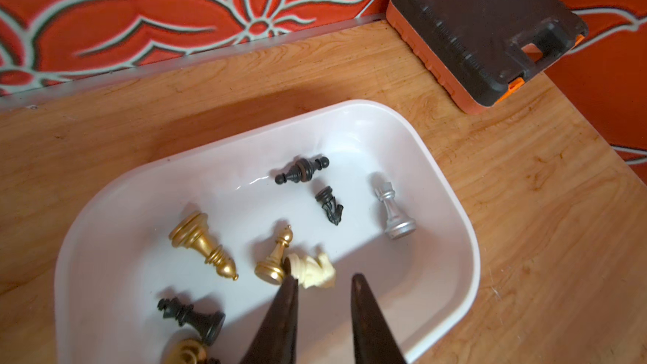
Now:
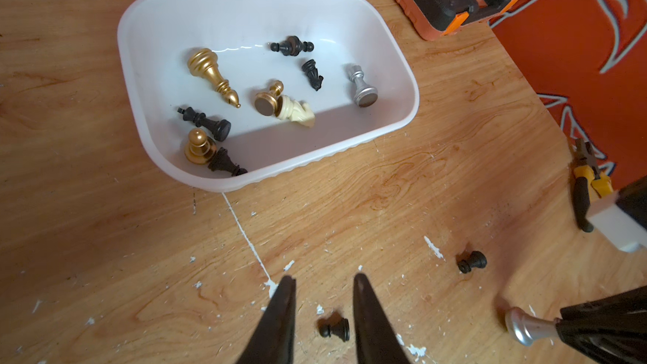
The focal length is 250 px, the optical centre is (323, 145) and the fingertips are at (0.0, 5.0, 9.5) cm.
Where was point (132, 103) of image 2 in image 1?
out of view
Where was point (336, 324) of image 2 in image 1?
out of view
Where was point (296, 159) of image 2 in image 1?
out of view
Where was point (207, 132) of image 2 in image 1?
[193, 337]
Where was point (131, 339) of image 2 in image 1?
out of view
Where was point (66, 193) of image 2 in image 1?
out of view
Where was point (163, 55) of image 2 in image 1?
[141, 232]
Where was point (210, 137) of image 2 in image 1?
[197, 343]
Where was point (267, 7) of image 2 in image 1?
[266, 143]
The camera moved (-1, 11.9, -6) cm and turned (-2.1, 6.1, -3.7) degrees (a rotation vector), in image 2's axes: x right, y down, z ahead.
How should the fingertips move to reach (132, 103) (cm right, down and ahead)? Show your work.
Match in image 1: out of view, so can't triangulate
Estimated depth ≈ 16.0 cm
Right of the camera ≈ -12.3 cm
Down from the camera ≈ -2.5 cm
From the fingertips = (right, down, depth) − fingertips = (-12.3, -2.5, 16.0) − (0.0, 5.0, 9.5) = (-12.3, -7.5, 6.5) cm
Between the fingers? no
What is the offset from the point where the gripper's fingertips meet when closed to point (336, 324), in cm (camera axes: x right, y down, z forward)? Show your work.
Match in image 1: out of view, so can't triangulate
Estimated depth ≈ 20.7 cm
Right of the camera ≈ 1.1 cm
Down from the camera ≈ 14.0 cm
From the fingertips = (right, down, depth) − fingertips = (1.1, 14.0, 20.7) − (0.0, 5.0, 9.5) = (1.1, 9.0, 11.2) cm
Between the fingers? no
